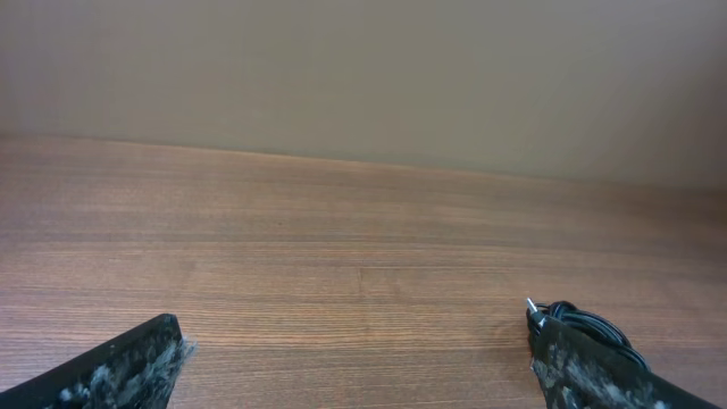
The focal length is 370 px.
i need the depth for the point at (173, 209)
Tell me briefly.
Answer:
Close to 42.7 cm.
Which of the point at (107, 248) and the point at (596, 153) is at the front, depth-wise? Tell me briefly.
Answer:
the point at (107, 248)
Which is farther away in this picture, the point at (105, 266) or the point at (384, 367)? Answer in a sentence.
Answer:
The point at (105, 266), it's more distant.
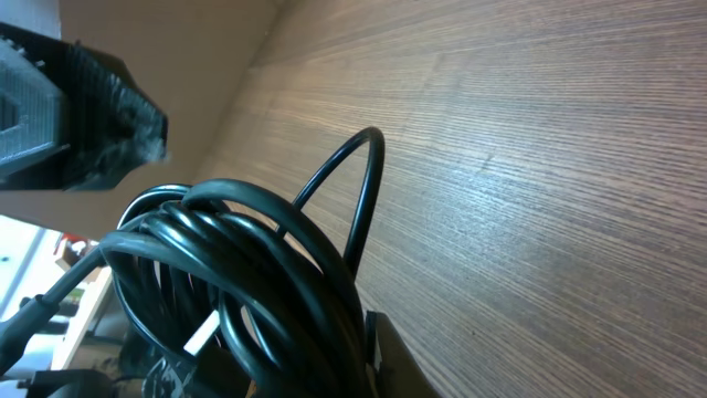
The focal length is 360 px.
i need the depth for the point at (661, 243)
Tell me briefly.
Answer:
Close to 16.7 cm.
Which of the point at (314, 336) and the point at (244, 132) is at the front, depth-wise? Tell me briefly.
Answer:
the point at (314, 336)
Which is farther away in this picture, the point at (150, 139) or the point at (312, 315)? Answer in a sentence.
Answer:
The point at (150, 139), it's more distant.
